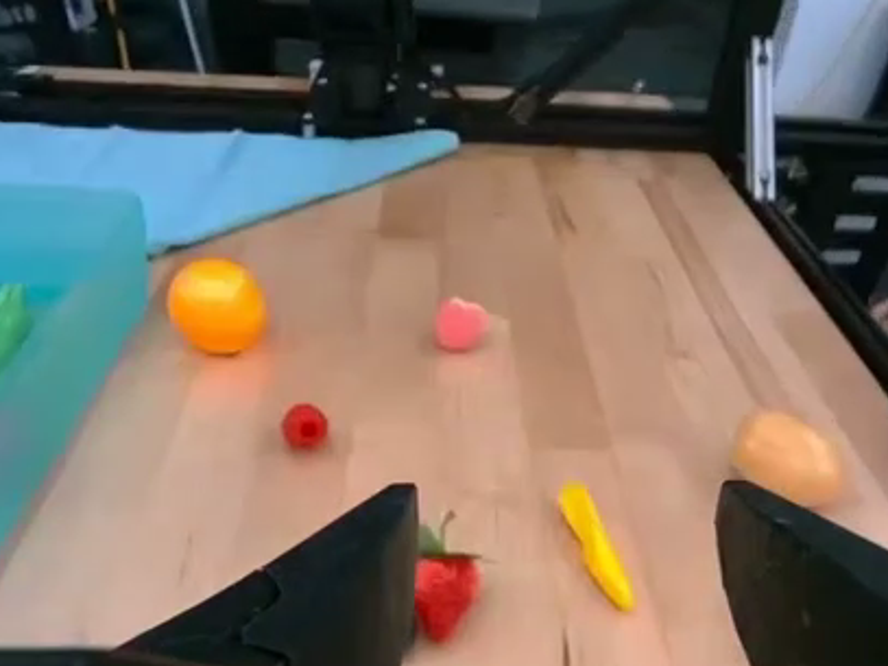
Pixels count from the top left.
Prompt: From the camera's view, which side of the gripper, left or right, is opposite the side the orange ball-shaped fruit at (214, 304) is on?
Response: right

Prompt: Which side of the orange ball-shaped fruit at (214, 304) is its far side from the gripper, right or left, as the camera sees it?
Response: left

